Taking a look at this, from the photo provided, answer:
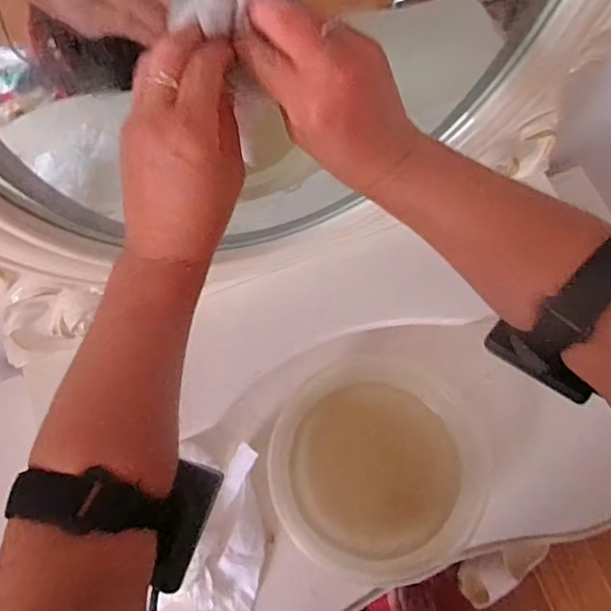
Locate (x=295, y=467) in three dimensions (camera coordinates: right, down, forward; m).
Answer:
(-0.013, 0.206, 0.716)

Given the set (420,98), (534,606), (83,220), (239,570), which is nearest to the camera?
(83,220)

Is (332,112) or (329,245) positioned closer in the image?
(332,112)

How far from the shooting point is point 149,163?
0.29 meters

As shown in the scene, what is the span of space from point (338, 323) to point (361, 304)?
0.128ft

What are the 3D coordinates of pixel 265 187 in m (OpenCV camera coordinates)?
(-0.053, -0.158, 0.754)

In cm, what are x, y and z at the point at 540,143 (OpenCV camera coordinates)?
(27.6, -19.0, 66.6)

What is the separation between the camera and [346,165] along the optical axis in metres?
0.33

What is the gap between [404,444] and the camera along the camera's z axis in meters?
0.74

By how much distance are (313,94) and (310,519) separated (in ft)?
1.80

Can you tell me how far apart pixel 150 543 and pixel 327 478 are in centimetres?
45.5

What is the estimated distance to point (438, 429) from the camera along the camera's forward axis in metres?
0.74

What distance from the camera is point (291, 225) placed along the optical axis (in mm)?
726

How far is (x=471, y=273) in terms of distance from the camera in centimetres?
33.5

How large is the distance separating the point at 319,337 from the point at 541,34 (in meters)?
0.42

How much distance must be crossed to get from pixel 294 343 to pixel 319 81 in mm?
476

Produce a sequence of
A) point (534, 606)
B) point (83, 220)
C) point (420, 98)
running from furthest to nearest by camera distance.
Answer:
point (534, 606) → point (420, 98) → point (83, 220)

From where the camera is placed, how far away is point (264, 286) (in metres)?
0.73

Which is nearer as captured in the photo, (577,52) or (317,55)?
(317,55)

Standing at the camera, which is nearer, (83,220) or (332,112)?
(332,112)

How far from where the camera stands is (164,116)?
0.932ft

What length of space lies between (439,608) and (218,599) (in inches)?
23.18

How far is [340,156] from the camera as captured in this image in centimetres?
32.5
